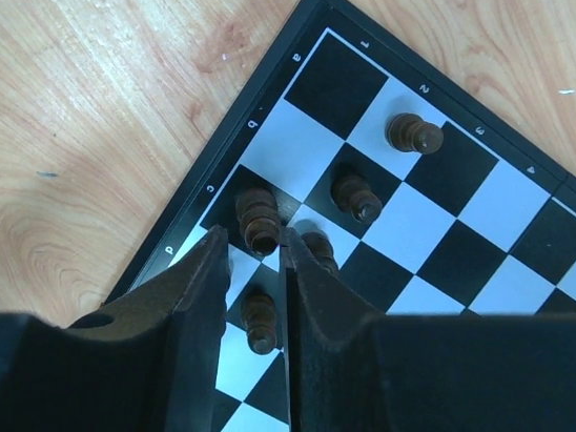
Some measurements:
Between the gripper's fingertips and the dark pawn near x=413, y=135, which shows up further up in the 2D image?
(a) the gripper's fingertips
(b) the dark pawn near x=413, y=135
b
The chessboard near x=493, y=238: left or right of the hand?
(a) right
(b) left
a
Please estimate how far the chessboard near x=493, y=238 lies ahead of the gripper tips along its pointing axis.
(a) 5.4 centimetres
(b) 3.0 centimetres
b
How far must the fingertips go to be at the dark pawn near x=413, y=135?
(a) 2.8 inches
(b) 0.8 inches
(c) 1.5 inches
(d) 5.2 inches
a
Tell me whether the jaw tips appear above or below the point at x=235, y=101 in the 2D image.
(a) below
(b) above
a
